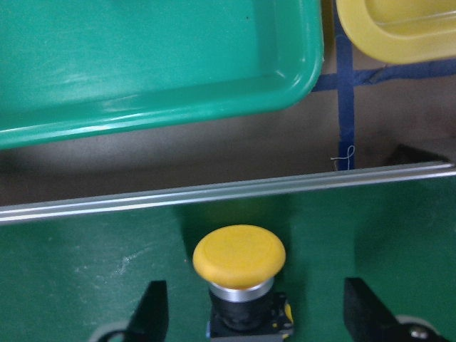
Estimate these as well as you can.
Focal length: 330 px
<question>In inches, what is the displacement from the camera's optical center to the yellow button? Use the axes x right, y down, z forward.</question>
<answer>0.1, 1.5, 5.6</answer>
